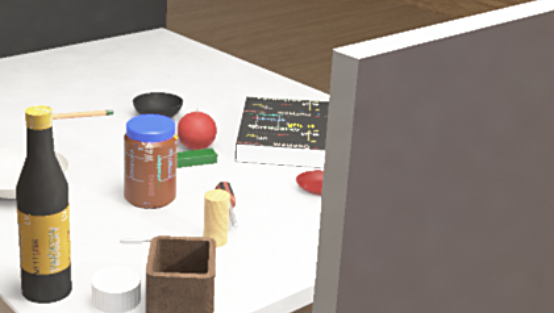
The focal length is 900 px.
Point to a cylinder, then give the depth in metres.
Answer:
[216, 216], 1.159 metres

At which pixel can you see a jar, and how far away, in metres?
[150, 161], 1.226 metres

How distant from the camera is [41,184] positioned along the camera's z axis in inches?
38.45

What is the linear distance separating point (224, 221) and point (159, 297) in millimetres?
195

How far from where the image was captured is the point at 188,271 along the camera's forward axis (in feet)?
3.542

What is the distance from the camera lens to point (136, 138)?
1.219 meters

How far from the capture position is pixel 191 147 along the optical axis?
1.442 meters

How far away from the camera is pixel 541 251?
742 mm

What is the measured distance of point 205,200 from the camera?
3.795 feet

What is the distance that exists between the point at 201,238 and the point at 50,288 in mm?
185

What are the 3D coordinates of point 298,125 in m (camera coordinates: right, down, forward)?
(0.034, -0.051, 1.495)

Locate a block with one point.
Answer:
(196, 158)

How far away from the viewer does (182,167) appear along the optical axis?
1392 mm

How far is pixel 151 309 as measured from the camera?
1003 mm

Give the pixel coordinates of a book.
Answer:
[282,132]

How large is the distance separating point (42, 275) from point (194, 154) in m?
0.433

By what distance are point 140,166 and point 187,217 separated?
9.8 cm

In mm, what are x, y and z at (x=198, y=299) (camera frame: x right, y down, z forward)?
(-88, 158, 999)
